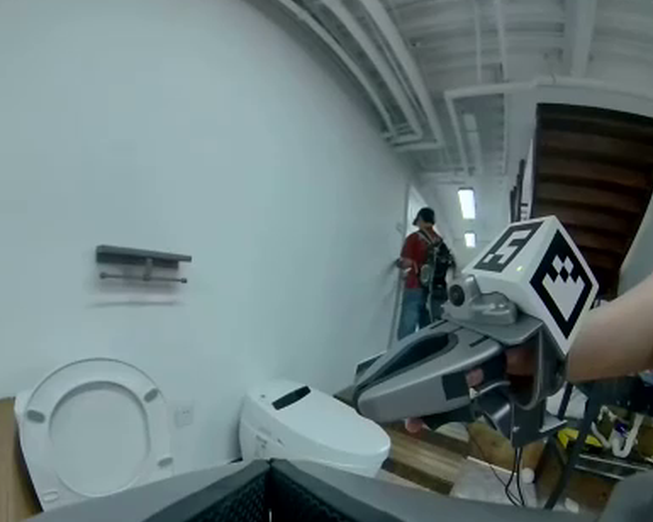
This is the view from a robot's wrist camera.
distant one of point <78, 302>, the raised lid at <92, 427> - Point <78, 302>
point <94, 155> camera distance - 0.602 meters
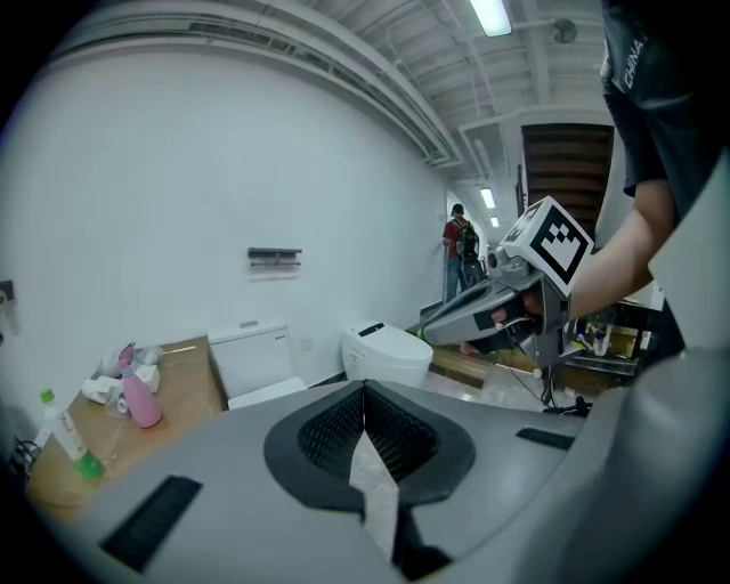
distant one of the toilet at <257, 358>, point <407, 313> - Point <407, 313>
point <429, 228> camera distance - 2.321 meters
